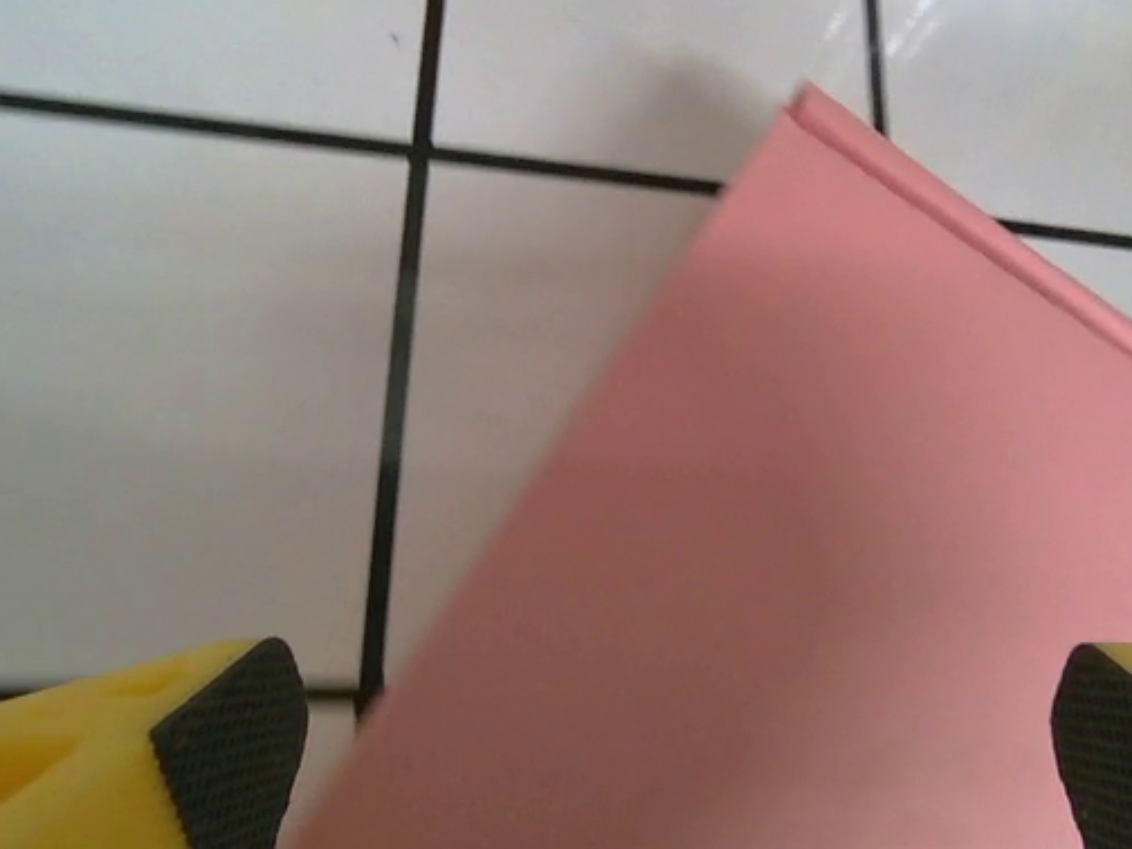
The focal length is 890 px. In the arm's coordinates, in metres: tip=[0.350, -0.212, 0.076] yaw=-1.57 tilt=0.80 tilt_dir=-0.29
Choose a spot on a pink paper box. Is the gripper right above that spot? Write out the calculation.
Pink paper box: at (879, 468)
Spot straight below the gripper: (613, 670)
Offset right in the image ≈ 0.040 m
Offset up in the image ≈ 0.030 m
Image right, in the arm's axes = (cos(yaw), sin(yaw)) = (cos(-1.57), sin(-1.57)) = (0.001, -1.000)
Image up, in the arm's axes = (-sin(yaw), cos(yaw)) = (1.000, 0.001)
Move = offset right * image right + offset up * image up = 0.040 * (0.001, -1.000) + 0.030 * (1.000, 0.001) = (0.030, -0.040) m
Goal = tip + move = (0.350, -0.212) + (0.030, -0.040) = (0.380, -0.252) m
Length of the move = sqrt(0.030^2 + (-0.040)^2) = 0.050 m
Lined up (within 0.02 m)? 0.050 >= 0.02, so no
